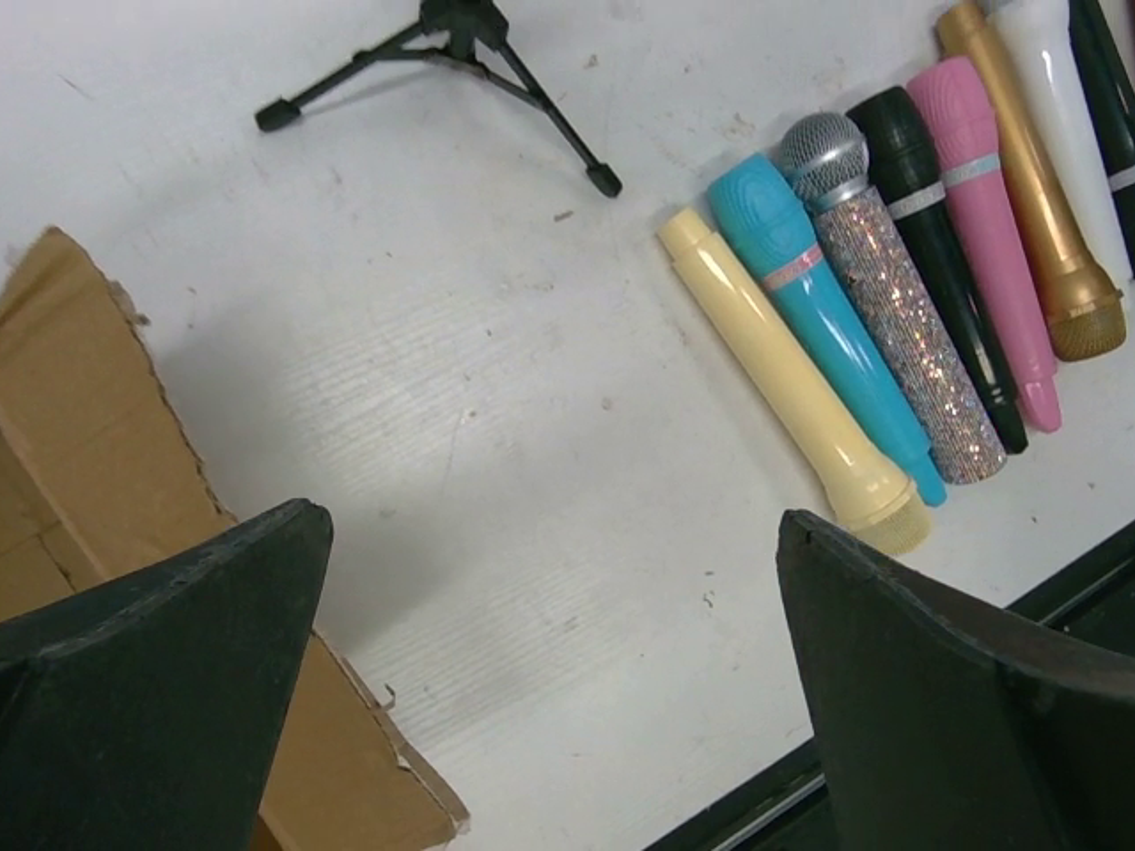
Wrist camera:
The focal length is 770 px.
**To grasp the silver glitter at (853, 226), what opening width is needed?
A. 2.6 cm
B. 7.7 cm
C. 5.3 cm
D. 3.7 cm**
D

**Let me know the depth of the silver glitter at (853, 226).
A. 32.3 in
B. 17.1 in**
B

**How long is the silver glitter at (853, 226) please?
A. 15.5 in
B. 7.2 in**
B

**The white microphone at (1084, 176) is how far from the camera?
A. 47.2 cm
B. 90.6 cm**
A

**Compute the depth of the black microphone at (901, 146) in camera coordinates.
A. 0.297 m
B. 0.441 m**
B

